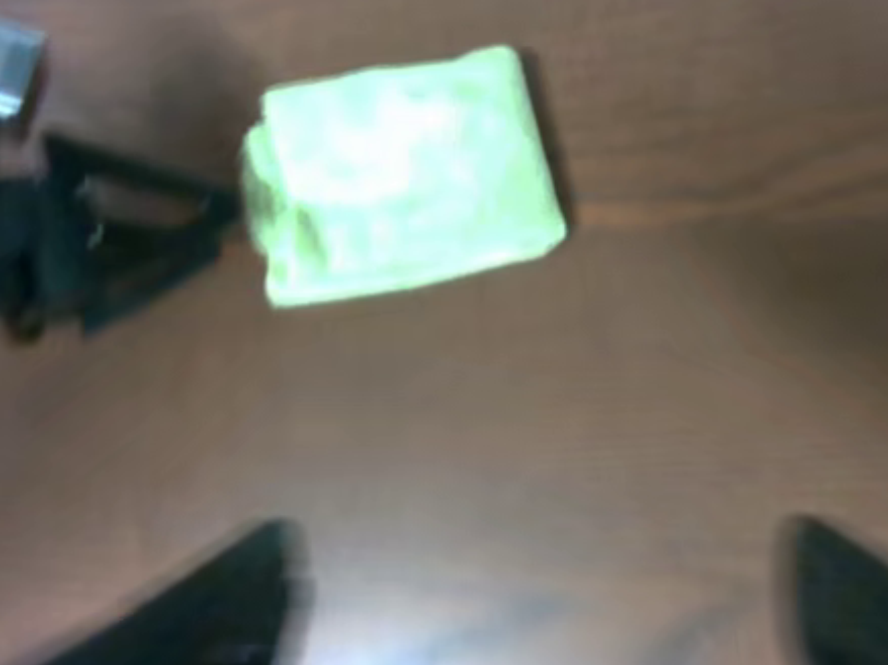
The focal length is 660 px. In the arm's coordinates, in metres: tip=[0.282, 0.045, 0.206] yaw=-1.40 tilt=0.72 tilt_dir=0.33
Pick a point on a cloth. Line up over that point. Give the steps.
Cloth: pixel (397, 176)
Going straight down, the gripper lands at: (598, 532)
Gap right in the picture ~ -0.090 m
Gap up in the picture ~ 0.165 m
Picture right, in the arm's axes = (cos(yaw), sin(yaw)) = (cos(-1.40), sin(-1.40)) = (0.170, -0.985)
Picture up, in the arm's axes = (-sin(yaw), cos(yaw)) = (0.985, 0.170)
Move = gap right * picture right + gap up * picture up = -0.090 * (0.170, -0.985) + 0.165 * (0.985, 0.170) = (0.147, 0.117) m
Goal = tip + move = (0.282, 0.045) + (0.147, 0.117) = (0.429, 0.162) m
Distance to move = sqrt(0.147**2 + 0.117**2) = 0.188 m
Lined up already (within 0.02 m)? 0.188 >= 0.02, so no
